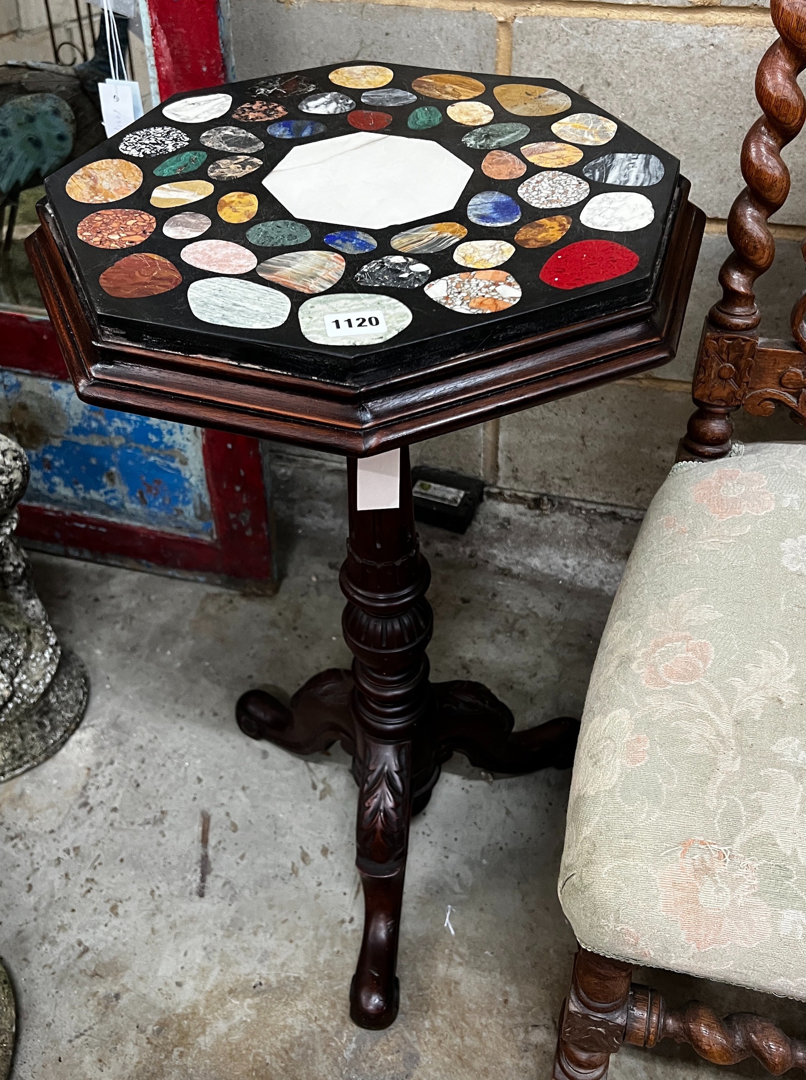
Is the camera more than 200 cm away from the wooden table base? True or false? false
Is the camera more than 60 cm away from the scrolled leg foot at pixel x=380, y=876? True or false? true
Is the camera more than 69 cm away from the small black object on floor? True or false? true
